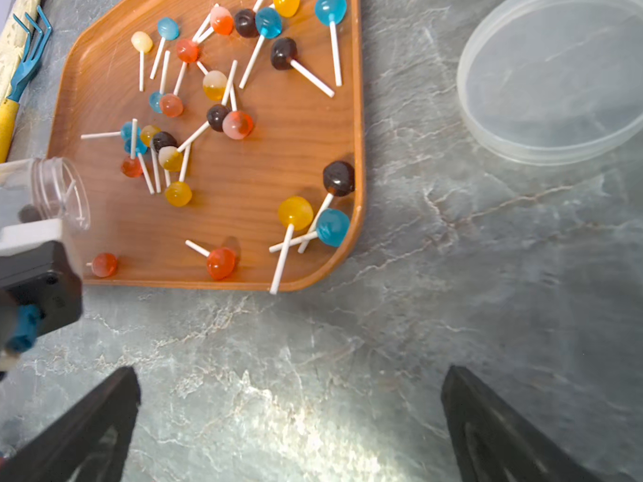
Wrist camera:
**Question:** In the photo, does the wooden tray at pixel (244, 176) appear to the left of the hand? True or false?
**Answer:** True.

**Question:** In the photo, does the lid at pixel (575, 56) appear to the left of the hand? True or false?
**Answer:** False.

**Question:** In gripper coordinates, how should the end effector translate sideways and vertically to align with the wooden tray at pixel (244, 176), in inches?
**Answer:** Left 1.0 in, up 1.0 in.

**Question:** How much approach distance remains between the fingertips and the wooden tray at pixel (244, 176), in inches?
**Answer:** 3.8 in.

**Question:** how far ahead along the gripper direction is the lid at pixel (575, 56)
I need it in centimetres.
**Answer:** 5.2 cm.

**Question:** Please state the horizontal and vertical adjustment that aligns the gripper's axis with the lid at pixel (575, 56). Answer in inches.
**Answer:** Right 3.7 in, up 3.3 in.

